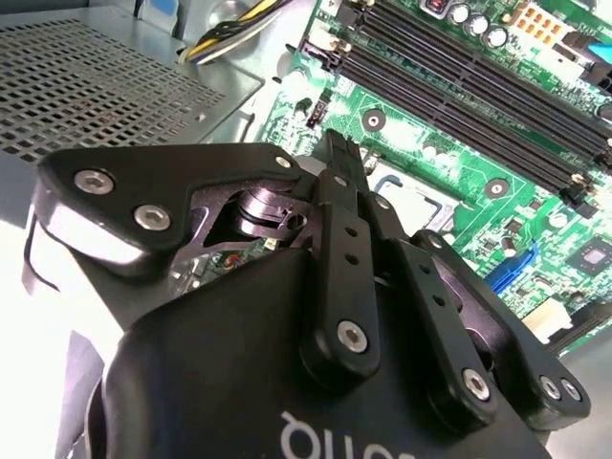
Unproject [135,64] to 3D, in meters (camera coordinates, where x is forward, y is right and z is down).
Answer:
(0.153, -0.069, -0.067)

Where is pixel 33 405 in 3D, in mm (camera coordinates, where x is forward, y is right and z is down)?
(115, -83, 54)

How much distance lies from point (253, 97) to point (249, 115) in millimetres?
12

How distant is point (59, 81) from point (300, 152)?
0.116 meters

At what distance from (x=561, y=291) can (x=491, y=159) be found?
0.104m

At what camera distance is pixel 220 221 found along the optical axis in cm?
11.7

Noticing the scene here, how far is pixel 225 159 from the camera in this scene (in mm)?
106

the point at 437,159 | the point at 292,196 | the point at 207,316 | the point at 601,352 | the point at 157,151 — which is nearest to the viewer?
the point at 207,316

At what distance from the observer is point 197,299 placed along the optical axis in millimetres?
70

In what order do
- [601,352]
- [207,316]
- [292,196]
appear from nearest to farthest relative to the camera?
[207,316] < [292,196] < [601,352]

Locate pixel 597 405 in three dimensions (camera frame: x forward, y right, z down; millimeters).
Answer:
(271, 212, 128)

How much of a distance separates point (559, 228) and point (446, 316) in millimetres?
160

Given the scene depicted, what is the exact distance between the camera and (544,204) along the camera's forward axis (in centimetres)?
20.0

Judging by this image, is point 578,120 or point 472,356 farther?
point 578,120

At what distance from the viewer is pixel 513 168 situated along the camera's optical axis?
0.188 meters

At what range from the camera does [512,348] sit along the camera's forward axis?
0.328ft

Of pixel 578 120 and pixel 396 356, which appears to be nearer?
pixel 396 356

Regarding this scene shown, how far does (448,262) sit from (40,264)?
0.361ft

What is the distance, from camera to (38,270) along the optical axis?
7.9cm

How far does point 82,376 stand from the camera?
0.389 feet

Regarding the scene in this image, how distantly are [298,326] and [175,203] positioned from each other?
37 mm

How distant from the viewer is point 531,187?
0.196m

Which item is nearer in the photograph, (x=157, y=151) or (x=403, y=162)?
(x=157, y=151)
